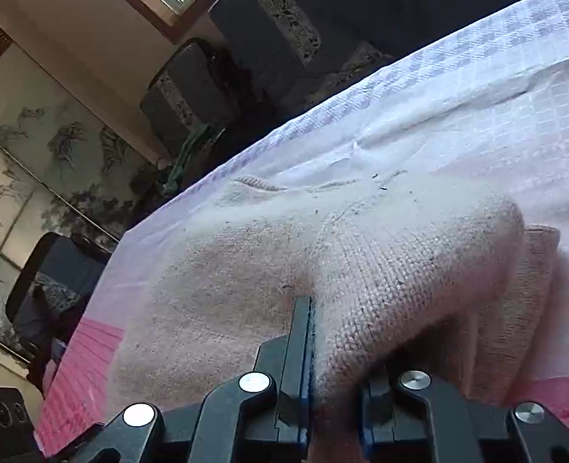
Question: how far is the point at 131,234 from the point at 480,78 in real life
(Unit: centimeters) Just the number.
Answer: 76.2

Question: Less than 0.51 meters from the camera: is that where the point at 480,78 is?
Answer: yes

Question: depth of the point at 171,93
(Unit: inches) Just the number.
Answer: 64.2

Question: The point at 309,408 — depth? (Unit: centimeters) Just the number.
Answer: 7.9

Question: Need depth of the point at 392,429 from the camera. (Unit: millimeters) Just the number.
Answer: 69

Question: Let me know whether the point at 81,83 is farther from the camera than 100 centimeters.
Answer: yes

